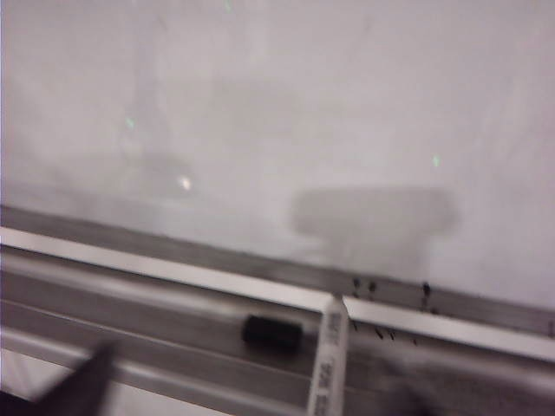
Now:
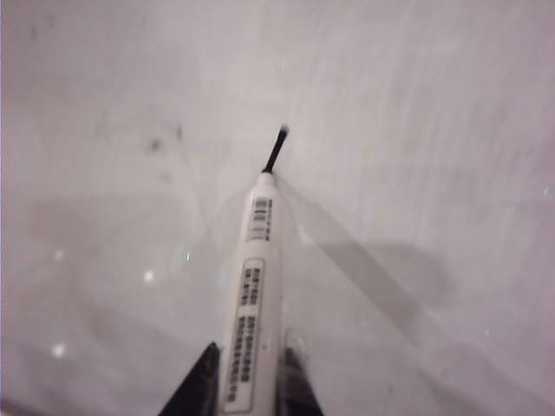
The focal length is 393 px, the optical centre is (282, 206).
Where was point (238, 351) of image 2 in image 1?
moved
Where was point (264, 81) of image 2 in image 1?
out of view
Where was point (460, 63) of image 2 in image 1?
out of view
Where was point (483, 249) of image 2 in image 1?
out of view
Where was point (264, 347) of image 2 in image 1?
moved
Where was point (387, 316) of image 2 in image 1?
out of view
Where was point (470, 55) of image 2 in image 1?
out of view
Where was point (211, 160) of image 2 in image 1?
out of view
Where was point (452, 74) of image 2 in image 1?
out of view
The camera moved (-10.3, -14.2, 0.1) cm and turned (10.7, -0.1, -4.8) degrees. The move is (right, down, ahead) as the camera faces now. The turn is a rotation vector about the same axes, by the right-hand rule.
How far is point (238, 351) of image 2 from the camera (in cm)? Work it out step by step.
Same point in image 1: it moved, so can't triangulate
Estimated depth ≈ 9.1 cm
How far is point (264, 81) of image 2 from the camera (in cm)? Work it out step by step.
Same point in image 1: out of view, so can't triangulate
Estimated depth ≈ 16.6 cm
